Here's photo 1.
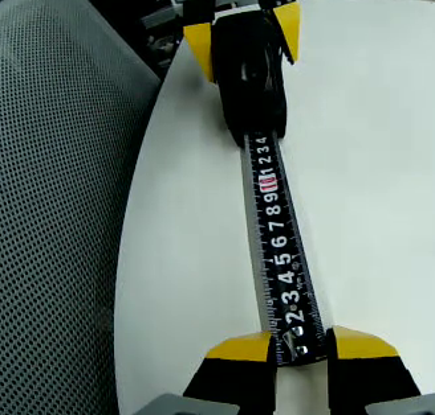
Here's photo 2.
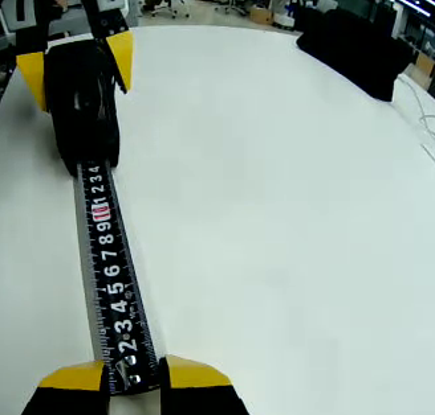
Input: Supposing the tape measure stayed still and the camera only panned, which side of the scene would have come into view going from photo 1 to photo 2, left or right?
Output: right
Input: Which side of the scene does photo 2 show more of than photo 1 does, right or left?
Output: right
